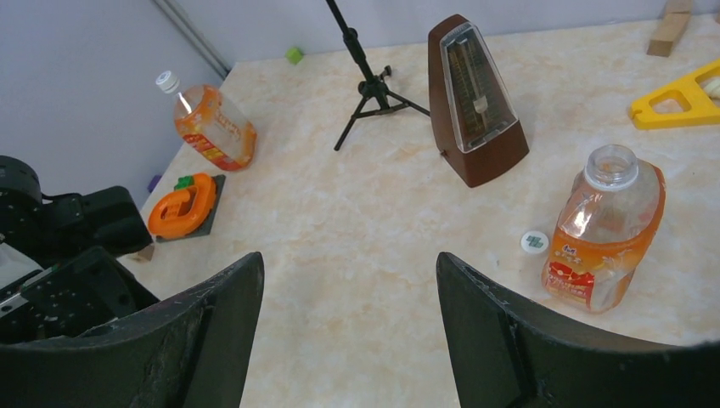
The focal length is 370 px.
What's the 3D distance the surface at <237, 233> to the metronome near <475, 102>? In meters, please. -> 0.434
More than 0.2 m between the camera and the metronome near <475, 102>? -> yes
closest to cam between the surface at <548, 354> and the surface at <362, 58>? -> surface at <548, 354>
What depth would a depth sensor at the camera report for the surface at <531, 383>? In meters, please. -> 0.069
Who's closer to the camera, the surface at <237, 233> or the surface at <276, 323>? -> surface at <276, 323>
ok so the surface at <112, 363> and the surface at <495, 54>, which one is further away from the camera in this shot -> surface at <495, 54>
